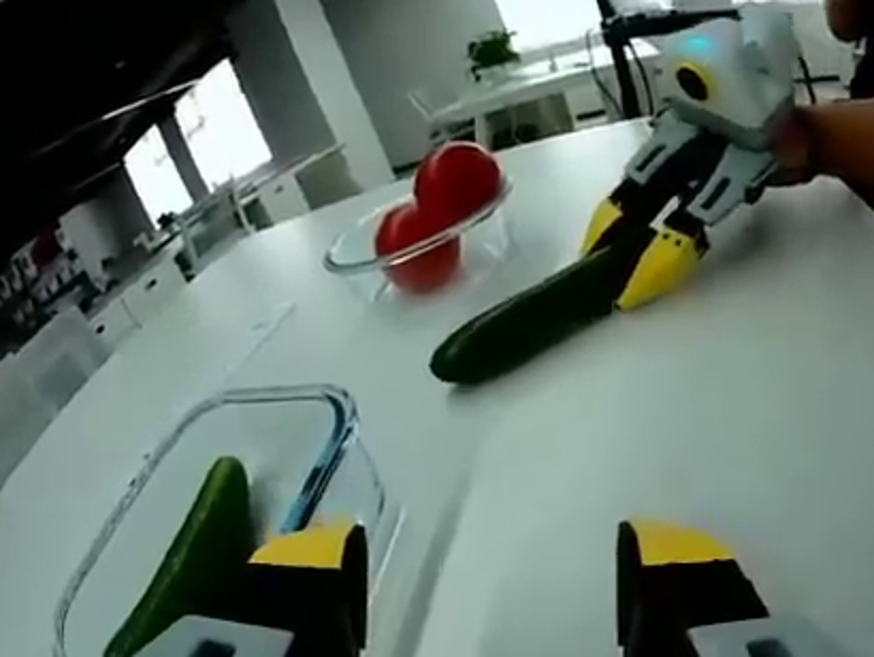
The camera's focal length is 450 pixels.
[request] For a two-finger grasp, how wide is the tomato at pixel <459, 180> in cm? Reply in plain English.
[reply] Approximately 6.6 cm.
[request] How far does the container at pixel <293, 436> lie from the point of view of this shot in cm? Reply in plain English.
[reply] Its depth is about 27.2 cm.
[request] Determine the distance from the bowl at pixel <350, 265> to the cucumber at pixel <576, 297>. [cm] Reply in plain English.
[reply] Roughly 16.2 cm.
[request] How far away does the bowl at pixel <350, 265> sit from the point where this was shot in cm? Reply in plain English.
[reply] Approximately 31.2 cm.
